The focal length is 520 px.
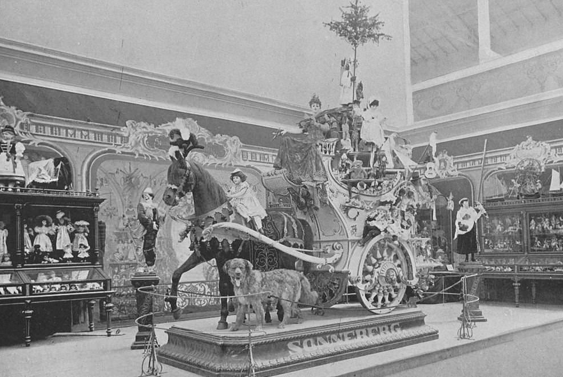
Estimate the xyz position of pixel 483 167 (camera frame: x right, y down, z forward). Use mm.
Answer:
(4329, -442, 11281)

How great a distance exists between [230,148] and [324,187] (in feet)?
12.4

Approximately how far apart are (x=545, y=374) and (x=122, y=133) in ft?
22.2

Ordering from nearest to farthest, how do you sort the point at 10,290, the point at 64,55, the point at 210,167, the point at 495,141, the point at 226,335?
the point at 226,335 < the point at 10,290 < the point at 64,55 < the point at 210,167 < the point at 495,141

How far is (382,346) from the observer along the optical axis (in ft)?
19.7

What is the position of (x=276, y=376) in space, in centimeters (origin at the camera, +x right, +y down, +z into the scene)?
(-4, 173, 482)

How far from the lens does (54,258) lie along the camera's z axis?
752cm

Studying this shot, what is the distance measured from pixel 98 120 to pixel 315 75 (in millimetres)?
4688

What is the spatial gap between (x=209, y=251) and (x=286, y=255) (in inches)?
44.5

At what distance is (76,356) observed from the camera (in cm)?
600

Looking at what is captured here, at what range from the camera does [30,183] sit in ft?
24.3

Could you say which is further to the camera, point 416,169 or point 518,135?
point 518,135

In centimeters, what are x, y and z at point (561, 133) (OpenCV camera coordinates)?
(554, -110, 1041)

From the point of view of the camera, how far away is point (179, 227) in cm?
926

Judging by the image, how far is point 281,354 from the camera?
504 centimetres

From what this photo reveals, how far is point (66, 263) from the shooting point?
7547mm

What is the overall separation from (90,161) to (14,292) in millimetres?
2359

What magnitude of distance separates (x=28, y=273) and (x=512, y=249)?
29.2ft

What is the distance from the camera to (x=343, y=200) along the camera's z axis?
6.69 m

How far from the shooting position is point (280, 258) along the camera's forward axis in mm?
6361

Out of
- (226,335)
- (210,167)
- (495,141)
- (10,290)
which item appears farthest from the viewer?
(495,141)

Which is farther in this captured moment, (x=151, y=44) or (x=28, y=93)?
(x=151, y=44)

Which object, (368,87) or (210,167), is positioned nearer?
(210,167)
